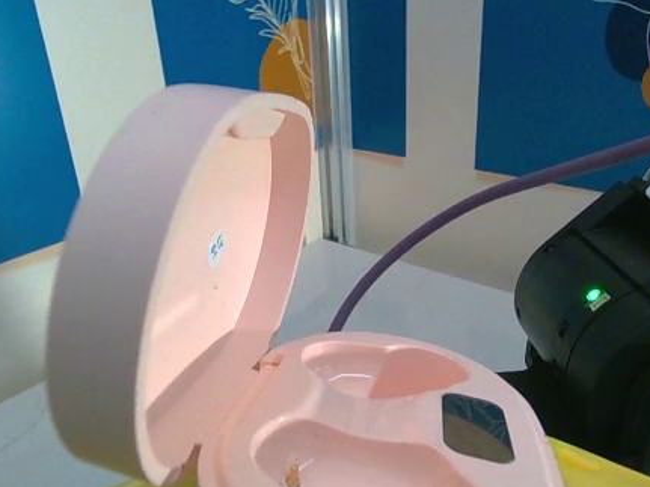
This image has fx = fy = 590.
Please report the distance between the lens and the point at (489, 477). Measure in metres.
0.061 meters.
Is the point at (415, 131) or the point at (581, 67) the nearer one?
The point at (581, 67).
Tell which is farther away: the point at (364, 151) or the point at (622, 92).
The point at (364, 151).
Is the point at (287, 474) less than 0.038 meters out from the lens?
No.
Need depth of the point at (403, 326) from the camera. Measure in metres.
0.683 meters.
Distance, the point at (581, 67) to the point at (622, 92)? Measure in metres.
0.056 meters.
